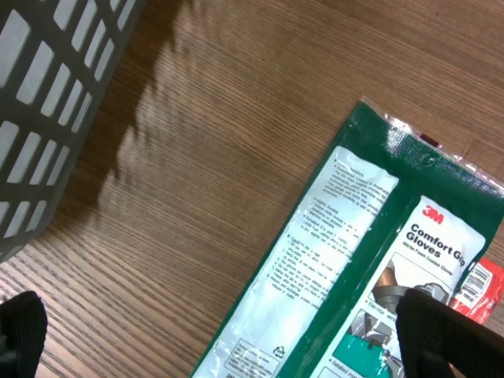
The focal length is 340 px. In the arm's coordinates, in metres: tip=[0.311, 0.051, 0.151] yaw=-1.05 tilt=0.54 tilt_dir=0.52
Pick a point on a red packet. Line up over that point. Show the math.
Red packet: at (478, 297)
Where the gripper would land: (221, 253)
Gap right in the picture ≈ 0.190 m
Gap up in the picture ≈ -0.029 m
Picture right, in the arm's axes = (cos(yaw), sin(yaw)) = (cos(-1.05), sin(-1.05)) = (0.498, -0.867)
Picture up, in the arm's axes = (-sin(yaw), cos(yaw)) = (0.867, 0.498)
Move = gap right × picture right + gap up × picture up = 0.190 × (0.498, -0.867) + (-0.029) × (0.867, 0.498) = (0.069, -0.179) m
New position = tip + move = (0.311, 0.051) + (0.069, -0.179) = (0.380, -0.128) m
Length of the move = √(0.069² + (-0.179)²) = 0.192 m
Already lined up (within 0.02 m)? 0.192 ≥ 0.02, so no
